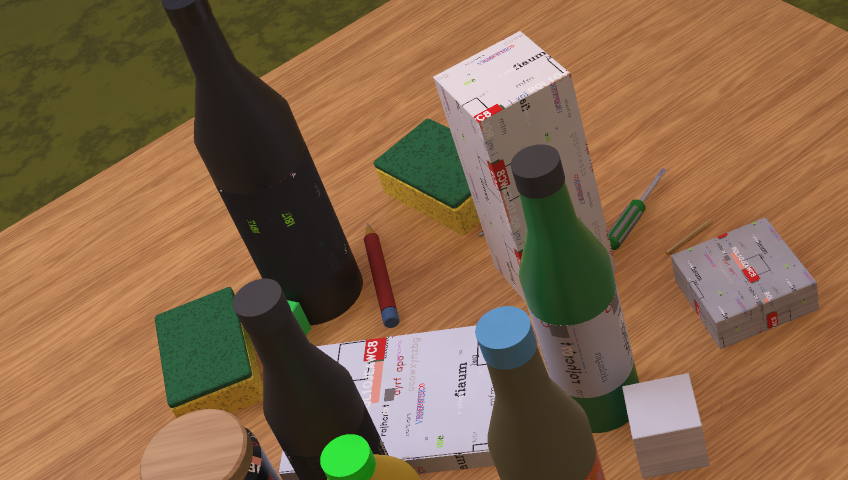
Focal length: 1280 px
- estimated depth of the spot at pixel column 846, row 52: 112.0 cm
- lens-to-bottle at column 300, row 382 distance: 77.4 cm
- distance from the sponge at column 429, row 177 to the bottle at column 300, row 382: 35.3 cm
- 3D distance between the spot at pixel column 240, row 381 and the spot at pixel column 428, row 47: 45.8 cm
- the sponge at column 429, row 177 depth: 108.8 cm
